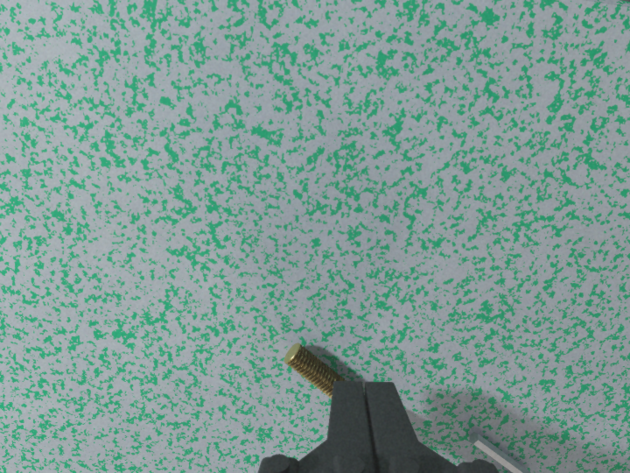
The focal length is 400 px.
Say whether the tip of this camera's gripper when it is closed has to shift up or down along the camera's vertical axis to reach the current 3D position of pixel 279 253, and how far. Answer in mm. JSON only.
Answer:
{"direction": "up", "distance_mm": 45}

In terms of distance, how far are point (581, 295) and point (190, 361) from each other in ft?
0.43

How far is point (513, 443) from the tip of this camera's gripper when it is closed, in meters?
0.07

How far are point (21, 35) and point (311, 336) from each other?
0.400ft

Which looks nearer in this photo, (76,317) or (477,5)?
(477,5)

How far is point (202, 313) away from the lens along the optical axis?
0.434ft

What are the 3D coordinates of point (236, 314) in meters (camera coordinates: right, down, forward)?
(-0.026, 0.026, 0.132)

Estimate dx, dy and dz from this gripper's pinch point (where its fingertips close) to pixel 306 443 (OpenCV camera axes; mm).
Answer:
(-17, 26, 33)

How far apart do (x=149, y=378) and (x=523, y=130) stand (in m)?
0.15

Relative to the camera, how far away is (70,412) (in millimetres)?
144

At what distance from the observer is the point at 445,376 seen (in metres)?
0.14

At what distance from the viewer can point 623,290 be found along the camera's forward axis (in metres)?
0.13

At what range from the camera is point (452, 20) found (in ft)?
0.35

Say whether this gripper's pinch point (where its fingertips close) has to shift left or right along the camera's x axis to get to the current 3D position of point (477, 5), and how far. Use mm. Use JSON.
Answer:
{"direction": "right", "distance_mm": 30}

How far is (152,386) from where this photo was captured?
0.14m

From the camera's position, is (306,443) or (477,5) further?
(306,443)

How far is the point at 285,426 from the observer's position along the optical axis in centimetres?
14.5

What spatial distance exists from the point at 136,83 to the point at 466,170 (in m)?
0.10

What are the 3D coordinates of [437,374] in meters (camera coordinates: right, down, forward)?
(0.043, 0.048, 0.138)

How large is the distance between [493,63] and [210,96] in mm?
80

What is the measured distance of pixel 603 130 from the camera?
0.376 feet

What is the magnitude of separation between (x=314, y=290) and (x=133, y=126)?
0.241 ft

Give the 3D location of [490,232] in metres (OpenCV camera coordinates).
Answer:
(0.055, -0.001, 0.124)

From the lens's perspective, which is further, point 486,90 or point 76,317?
point 76,317

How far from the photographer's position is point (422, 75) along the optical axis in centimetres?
11.1
